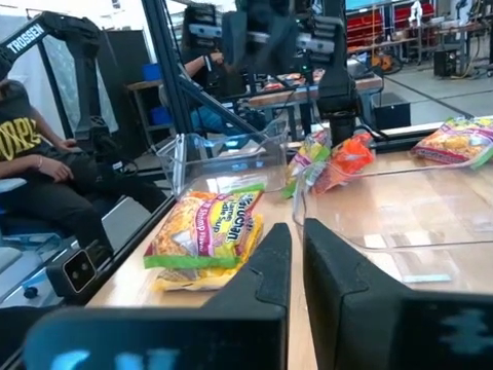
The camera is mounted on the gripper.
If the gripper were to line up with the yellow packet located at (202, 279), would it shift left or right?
Left.
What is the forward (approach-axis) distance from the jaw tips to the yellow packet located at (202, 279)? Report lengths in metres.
0.219 m.
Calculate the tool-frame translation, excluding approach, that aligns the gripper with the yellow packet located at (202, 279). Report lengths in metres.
0.070 m to the left; 0.174 m down.
